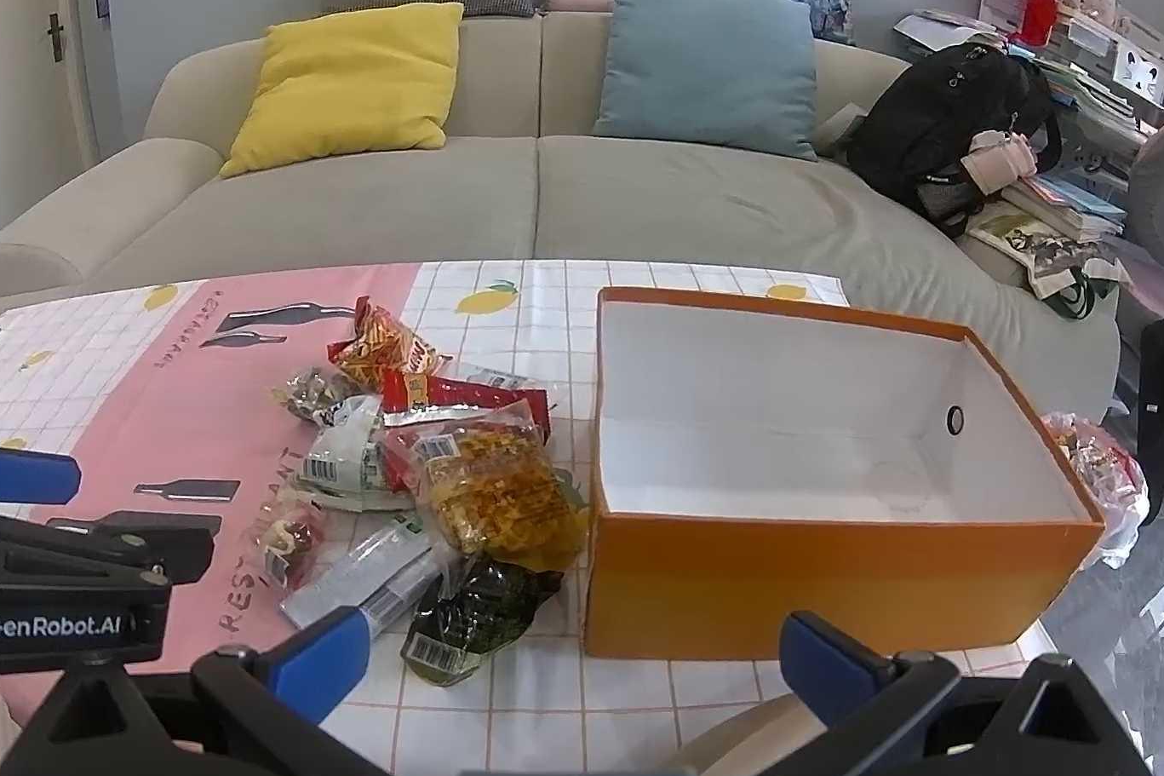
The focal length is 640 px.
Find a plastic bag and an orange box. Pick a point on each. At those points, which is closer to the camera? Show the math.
Plastic bag: pixel (484, 482), depth ≈ 36.6 cm
Orange box: pixel (863, 470), depth ≈ 47.1 cm
Comparison: 36.6 < 47.1
Closer: plastic bag
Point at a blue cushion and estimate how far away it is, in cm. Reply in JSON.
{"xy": [712, 63], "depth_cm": 108.9}
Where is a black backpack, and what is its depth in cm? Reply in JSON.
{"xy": [920, 129], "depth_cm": 94.1}
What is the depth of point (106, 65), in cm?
187.9
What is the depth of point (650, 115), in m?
1.134
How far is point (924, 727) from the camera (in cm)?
7.1
